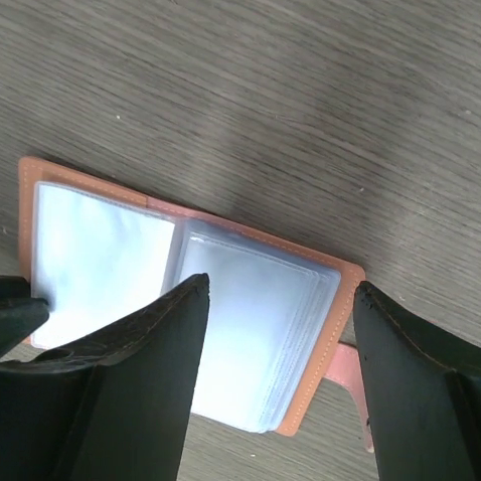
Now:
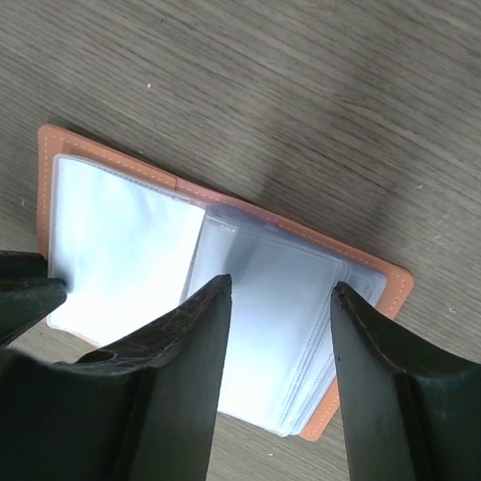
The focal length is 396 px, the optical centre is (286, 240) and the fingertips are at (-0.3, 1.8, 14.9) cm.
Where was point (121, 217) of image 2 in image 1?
[98, 236]
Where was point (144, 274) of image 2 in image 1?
[121, 287]
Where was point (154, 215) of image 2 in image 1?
[129, 232]
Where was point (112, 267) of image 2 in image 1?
[91, 283]
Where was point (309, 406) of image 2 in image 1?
[283, 401]
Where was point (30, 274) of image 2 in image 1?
[14, 294]
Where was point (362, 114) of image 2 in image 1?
[305, 130]
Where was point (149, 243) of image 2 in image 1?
[125, 257]
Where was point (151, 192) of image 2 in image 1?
[125, 211]
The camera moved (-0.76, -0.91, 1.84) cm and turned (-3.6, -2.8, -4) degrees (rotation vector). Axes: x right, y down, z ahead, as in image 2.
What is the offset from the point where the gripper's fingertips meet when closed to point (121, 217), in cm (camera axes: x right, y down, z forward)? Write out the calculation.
In image 1: (98, 236)
Lens distortion: small
Without the rotation = (98, 236) rotated by (3.6, 2.8, 4) degrees = (122, 199)
Disparity in y = 199 - 217 = -18 px
Pixels from centre = 199 - 240 = -41 px
Depth = (focal length × move down - pixels from centre × move ahead) / disparity = (396 × (-0.91) - (-41) × 1.84) / (-18) = (-360.36 - (-75.44)) / (-18) = -284.92 / (-18) = 15.8 cm
Right of the camera = (x - centre x) × depth / focal length = (121 - 286) × 15.8 / 396 = -6.6 cm
Down from the camera = (y - centre y) × depth / focal length = (217 - 240) × 15.8 / 396 = -0.9 cm
Offset = (right, down, depth) - fingertips = (-6.6, -0.9, 15.8) - (-0.3, 1.8, 14.9) = (-6.3, -2.7, 0.9) cm
Would the fingertips close on that exact spot? no
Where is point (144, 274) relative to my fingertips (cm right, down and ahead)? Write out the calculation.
In image 1: (121, 287)
Lens distortion: small
Without the rotation = (121, 287) rotated by (3.6, 2.8, 4) degrees = (142, 251)
Disparity in y = 251 - 274 = -23 px
Pixels from centre = 251 - 240 = 11 px
Depth = (focal length × move down - pixels from centre × move ahead) / disparity = (396 × (-0.91) - 11 × 1.84) / (-23) = (-360.36 - 20.24) / (-23) = -380.6 / (-23) = 16.5 cm
Right of the camera = (x - centre x) × depth / focal length = (144 - 286) × 16.5 / 396 = -5.9 cm
Down from the camera = (y - centre y) × depth / focal length = (274 - 240) × 16.5 / 396 = 1.4 cm
Offset = (right, down, depth) - fingertips = (-5.9, 1.4, 16.5) - (-0.3, 1.8, 14.9) = (-5.6, -0.4, 1.6) cm
Would the fingertips close on that exact spot? no
